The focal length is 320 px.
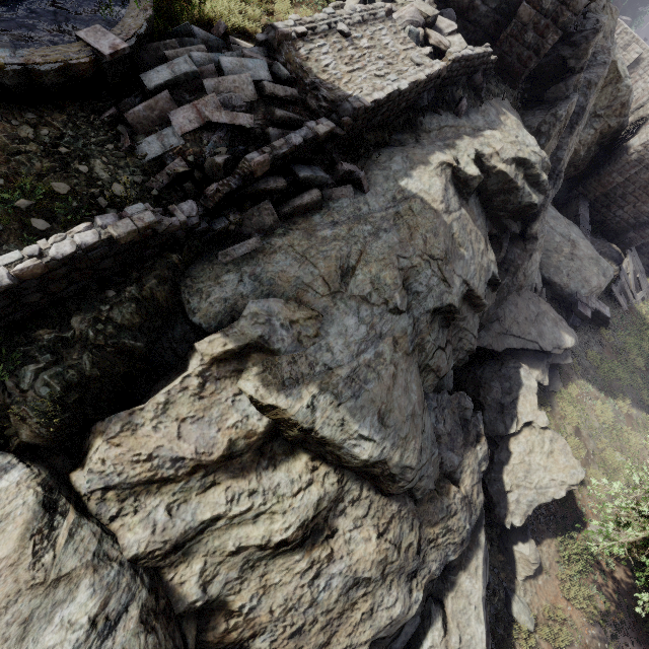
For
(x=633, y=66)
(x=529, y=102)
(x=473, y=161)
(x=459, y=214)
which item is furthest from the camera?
(x=633, y=66)

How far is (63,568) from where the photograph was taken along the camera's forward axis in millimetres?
2854

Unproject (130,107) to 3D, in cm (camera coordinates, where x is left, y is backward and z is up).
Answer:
(267, -447, 298)

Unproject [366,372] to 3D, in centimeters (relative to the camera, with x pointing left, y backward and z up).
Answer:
(-58, -449, -67)

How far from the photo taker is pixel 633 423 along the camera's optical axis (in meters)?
15.3

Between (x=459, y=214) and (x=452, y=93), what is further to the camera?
(x=452, y=93)

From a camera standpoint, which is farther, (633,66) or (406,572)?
(633,66)

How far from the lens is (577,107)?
490 inches

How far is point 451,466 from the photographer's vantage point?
6496 mm

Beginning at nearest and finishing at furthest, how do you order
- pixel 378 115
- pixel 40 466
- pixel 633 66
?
pixel 40 466 < pixel 378 115 < pixel 633 66

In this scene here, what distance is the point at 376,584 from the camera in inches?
195

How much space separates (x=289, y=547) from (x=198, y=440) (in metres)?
1.84

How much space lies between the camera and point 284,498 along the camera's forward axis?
163 inches

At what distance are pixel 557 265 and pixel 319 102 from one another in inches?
683

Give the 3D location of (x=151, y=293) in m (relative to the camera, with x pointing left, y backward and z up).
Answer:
(2.03, -3.80, 0.36)

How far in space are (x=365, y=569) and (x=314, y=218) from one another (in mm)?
5322

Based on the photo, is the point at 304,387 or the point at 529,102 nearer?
the point at 304,387

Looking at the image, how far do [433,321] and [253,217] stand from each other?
12.0ft

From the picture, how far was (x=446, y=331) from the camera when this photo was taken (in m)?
6.47

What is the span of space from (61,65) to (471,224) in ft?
25.0

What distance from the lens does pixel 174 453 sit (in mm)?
3533

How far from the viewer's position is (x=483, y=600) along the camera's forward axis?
6.59 meters

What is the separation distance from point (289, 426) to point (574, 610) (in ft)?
41.7
